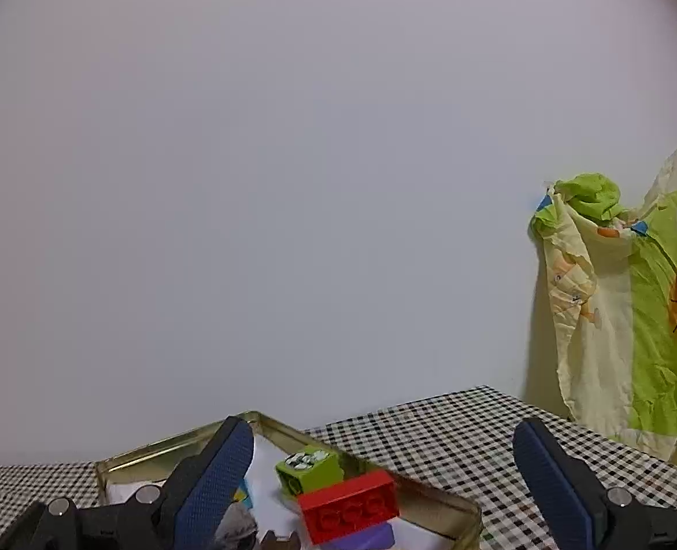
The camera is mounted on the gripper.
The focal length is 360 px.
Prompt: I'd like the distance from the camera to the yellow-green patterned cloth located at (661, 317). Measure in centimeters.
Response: About 39.2 centimeters from the camera.

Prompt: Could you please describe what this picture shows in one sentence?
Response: Two gripper fingers are spread above a checked surface holding a metallic-rimmed tray of colourful toy blocks, with a green and cream patterned cloth against a pale wall on the right.

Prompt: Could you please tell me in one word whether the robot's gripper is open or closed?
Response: Open

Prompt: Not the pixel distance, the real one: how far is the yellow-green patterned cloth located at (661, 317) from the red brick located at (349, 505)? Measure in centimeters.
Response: Just about 55.8 centimeters.

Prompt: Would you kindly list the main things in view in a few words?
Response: Gripper fingers, tray, toy blocks, checked tablecloth, patterned cloth, wall

